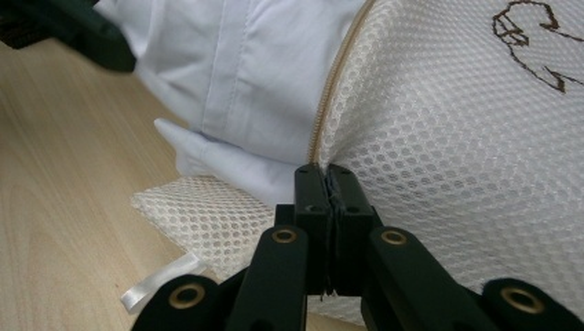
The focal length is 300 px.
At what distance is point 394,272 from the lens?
0.189ft

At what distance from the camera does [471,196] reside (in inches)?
4.19

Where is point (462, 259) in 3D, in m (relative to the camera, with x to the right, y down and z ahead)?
(0.066, 0.037, 0.115)

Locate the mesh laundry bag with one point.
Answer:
[455,124]

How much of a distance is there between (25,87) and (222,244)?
0.830 feet

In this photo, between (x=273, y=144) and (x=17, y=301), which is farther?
(x=17, y=301)

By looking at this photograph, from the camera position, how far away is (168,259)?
0.164m

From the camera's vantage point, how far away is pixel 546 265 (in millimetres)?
102

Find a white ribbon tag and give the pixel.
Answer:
[154,283]

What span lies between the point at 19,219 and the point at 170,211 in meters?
0.138

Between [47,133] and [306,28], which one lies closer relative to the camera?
[306,28]

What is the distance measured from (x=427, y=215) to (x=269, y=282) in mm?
82

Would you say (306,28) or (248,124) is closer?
(306,28)

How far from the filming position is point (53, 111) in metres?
0.229

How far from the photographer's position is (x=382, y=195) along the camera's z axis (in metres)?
0.118

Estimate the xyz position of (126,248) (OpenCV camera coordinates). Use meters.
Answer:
(-0.093, 0.047, 0.168)

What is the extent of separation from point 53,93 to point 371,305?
0.286 metres

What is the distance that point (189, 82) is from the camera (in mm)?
124

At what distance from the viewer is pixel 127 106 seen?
0.229 meters
